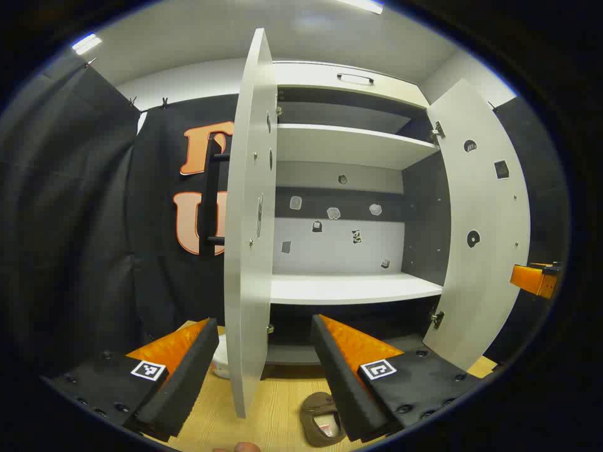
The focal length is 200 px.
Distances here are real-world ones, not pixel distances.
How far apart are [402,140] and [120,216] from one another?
4.000ft

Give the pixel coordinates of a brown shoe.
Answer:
[325,427]

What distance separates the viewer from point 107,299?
20.51 inches

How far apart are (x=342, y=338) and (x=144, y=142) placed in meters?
1.280

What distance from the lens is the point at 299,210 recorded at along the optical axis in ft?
2.509

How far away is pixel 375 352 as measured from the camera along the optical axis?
0.302ft

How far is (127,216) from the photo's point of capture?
720 mm

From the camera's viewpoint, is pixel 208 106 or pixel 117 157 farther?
pixel 208 106

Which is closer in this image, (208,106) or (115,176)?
(115,176)

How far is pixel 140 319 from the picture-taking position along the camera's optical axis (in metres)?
0.701

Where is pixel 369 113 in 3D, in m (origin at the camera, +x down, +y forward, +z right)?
(-0.501, 0.655, 0.297)

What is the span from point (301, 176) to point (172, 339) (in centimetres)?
75.2

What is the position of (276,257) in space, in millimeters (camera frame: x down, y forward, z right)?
(136, 747, -92)

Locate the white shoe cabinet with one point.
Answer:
[353,289]

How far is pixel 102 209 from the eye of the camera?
0.557 metres

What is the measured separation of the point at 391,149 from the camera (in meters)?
0.616

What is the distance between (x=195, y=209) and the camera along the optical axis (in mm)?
838

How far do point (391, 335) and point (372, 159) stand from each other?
73.0 centimetres
